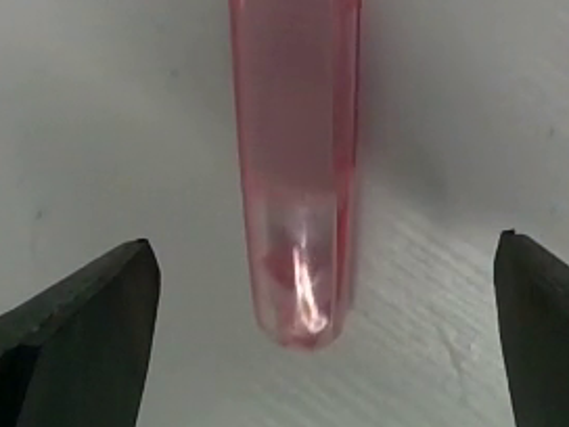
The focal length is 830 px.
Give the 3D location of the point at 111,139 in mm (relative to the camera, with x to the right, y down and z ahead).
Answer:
(-40, -18, 198)

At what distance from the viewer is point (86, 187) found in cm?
20.5

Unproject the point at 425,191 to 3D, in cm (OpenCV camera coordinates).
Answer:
(3.1, -0.5, 17.8)

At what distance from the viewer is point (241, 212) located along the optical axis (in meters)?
0.194

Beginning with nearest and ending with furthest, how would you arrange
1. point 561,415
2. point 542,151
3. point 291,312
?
point 561,415
point 542,151
point 291,312

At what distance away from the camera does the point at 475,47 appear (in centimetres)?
16.4

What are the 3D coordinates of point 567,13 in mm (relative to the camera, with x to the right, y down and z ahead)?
(56, -39, 157)

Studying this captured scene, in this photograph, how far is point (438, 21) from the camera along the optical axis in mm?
165

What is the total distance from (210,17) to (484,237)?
77mm

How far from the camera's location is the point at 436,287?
0.607 feet

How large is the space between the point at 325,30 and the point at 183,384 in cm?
10.1

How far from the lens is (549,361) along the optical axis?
109 millimetres

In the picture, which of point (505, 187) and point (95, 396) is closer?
point (95, 396)

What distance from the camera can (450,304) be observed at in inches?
7.29

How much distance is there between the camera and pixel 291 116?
6.70 inches

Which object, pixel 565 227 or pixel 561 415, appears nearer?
pixel 561 415

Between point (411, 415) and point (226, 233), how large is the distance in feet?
0.201

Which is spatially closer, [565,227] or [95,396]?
[95,396]

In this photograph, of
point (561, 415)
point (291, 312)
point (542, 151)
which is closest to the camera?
point (561, 415)

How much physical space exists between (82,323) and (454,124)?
0.091 metres

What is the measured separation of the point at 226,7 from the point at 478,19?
2.13 inches

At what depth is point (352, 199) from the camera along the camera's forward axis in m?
0.180
